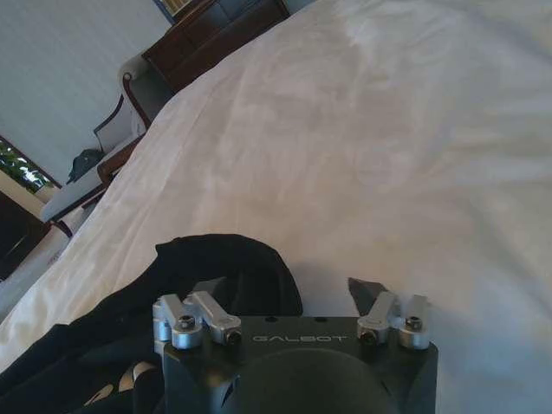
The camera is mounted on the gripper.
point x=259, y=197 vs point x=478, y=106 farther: point x=259, y=197
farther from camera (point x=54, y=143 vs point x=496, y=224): point x=54, y=143
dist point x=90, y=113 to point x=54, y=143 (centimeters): 58
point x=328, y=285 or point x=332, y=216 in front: point x=328, y=285
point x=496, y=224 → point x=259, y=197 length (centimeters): 24
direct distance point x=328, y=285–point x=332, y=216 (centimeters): 7
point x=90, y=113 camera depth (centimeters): 327
